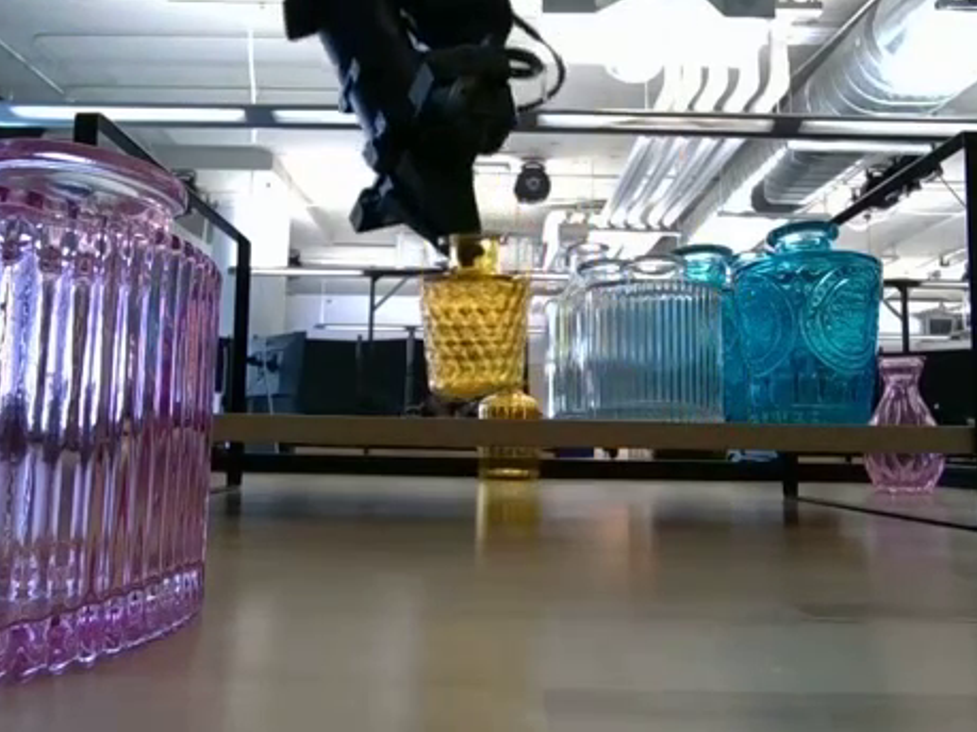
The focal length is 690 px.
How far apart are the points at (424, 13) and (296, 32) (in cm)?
9.1
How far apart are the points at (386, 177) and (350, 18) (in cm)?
10.3
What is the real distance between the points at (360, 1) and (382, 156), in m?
0.10
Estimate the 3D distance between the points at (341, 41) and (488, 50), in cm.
12.0
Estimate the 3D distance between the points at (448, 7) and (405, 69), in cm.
6.3
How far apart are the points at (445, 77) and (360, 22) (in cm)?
11.7
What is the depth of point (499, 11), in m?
0.49
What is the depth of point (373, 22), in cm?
45.5
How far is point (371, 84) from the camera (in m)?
0.45
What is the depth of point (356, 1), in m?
0.46
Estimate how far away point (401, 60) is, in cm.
45.3
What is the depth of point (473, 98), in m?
0.47
